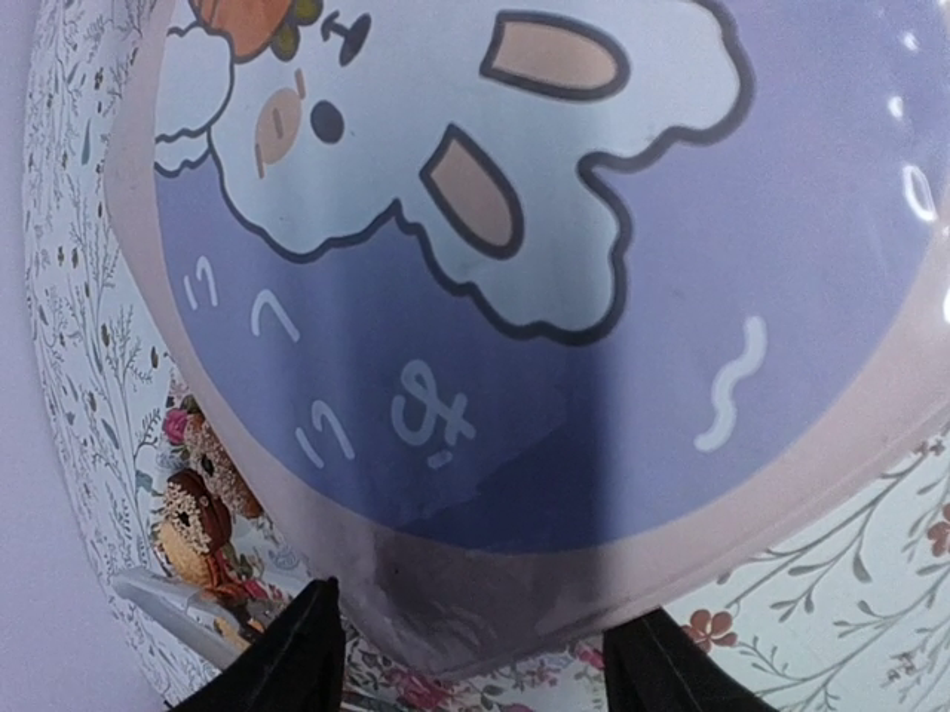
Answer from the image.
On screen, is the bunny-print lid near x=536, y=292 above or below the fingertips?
above
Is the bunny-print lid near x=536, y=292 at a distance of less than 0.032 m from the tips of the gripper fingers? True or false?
false
